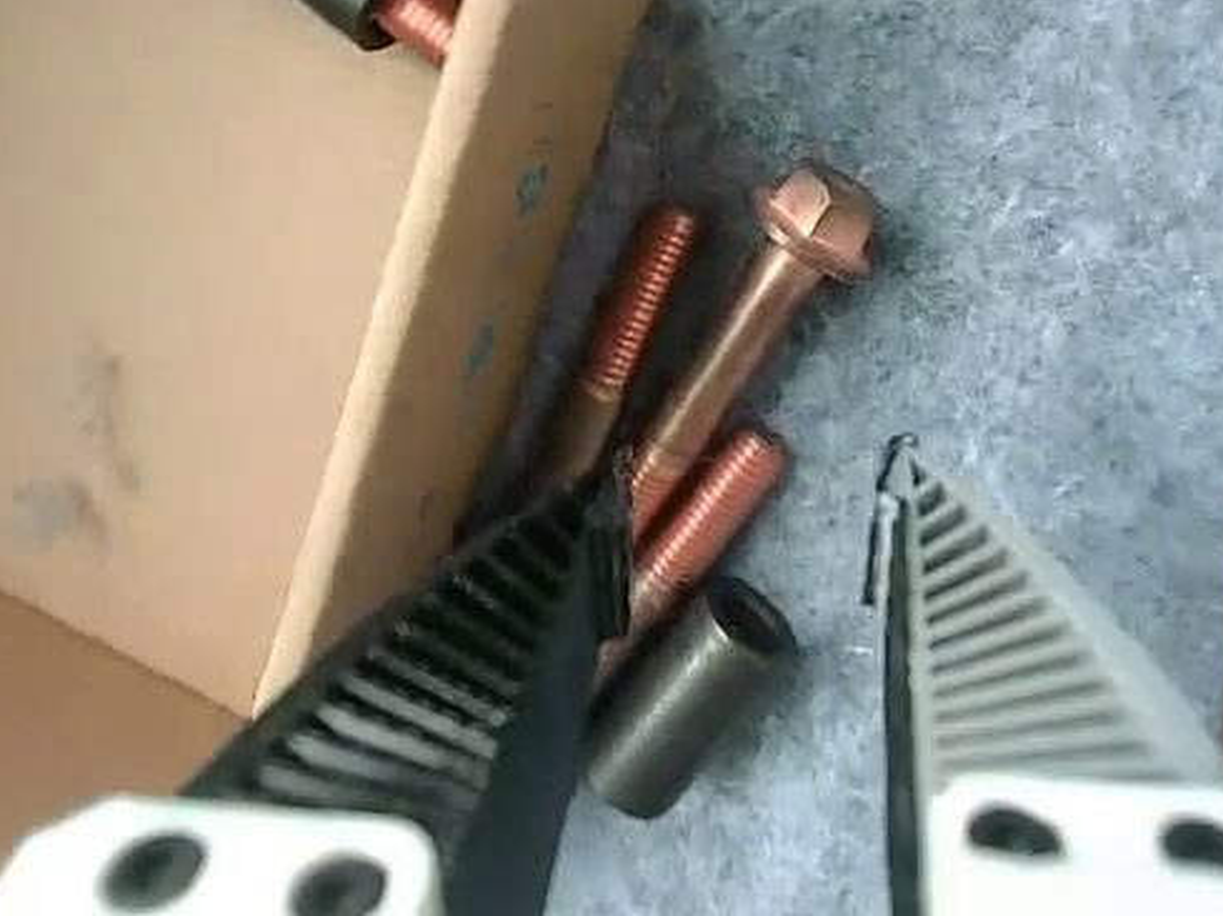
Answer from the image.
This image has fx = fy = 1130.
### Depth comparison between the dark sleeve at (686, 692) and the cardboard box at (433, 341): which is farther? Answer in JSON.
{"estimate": "dark sleeve"}

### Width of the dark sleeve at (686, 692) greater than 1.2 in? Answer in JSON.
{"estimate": false}

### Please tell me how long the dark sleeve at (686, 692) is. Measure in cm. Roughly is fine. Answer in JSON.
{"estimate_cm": 4}

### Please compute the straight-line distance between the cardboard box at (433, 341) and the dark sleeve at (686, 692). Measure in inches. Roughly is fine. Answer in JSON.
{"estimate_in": 3}

